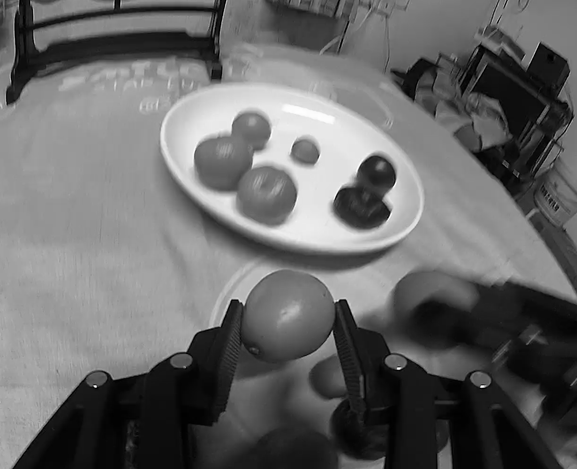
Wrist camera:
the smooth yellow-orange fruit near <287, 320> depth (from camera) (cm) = 10.1
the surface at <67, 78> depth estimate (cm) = 29.8
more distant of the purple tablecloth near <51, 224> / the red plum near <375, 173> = red plum
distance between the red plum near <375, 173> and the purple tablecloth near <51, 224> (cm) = 28.1
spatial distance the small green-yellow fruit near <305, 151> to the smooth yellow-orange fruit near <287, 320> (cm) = 20.2
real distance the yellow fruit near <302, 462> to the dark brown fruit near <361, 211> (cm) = 18.0
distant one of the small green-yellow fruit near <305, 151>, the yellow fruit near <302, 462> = small green-yellow fruit
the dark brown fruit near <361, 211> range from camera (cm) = 22.5
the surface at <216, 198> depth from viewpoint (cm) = 21.3
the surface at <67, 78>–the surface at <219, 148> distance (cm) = 35.0
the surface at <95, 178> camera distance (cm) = 20.3
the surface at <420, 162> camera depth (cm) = 36.7
